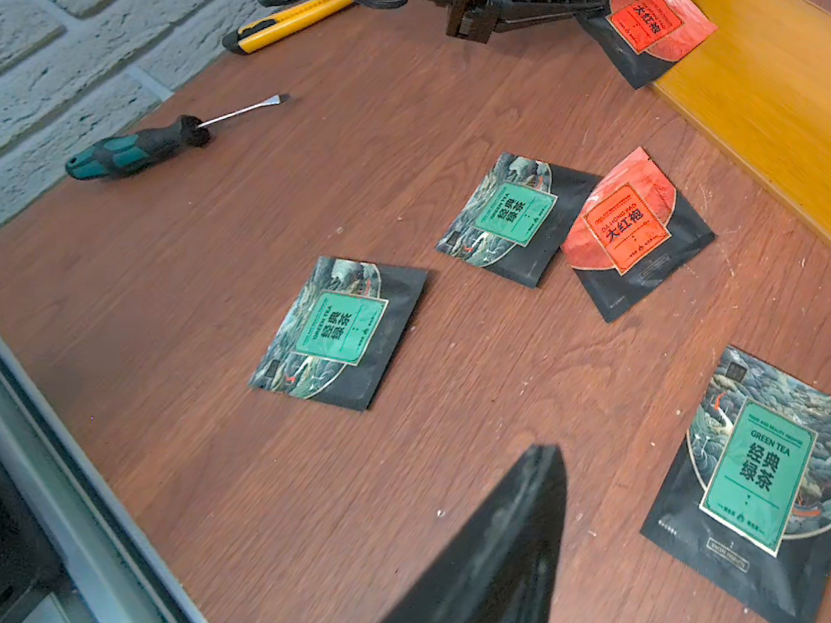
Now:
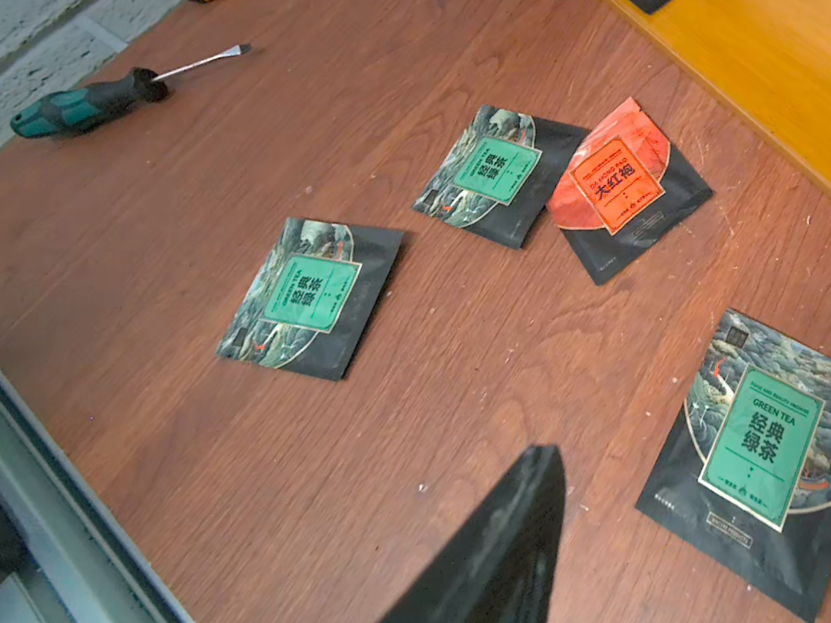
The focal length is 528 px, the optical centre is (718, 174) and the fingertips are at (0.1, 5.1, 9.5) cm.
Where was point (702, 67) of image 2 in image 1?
[706, 120]
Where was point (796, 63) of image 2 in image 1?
[792, 117]
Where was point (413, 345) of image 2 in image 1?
[434, 378]
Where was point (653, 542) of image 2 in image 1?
[657, 566]
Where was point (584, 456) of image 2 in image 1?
[592, 485]
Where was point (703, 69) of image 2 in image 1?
[708, 121]
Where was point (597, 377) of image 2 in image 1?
[606, 409]
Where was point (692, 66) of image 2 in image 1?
[697, 118]
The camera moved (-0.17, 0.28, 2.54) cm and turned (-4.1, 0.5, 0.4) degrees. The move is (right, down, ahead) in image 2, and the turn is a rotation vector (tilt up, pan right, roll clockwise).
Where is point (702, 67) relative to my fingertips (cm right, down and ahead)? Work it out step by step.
Match in image 1: (706, 120)
Lens distortion: small, but non-square pixels can throw off triangulation
Estimated depth ≈ 33.6 cm
Right of the camera ≈ -1.0 cm
Down from the camera ≈ -6.4 cm
From the fingertips = (right, down, depth) − fingertips = (-1.0, -6.4, 33.6) − (0.1, 5.1, 9.5) = (-1.1, -11.5, 24.1) cm
Between the fingers? no
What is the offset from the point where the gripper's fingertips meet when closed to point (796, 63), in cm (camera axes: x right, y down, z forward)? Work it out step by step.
Match in image 1: (792, 117)
Lens distortion: small, but non-square pixels can throw off triangulation
Estimated depth ≈ 32.5 cm
Right of the camera ≈ 4.8 cm
Down from the camera ≈ -6.4 cm
From the fingertips = (right, down, depth) − fingertips = (4.8, -6.4, 32.5) − (0.1, 5.1, 9.5) = (4.7, -11.5, 23.0) cm
Between the fingers? no
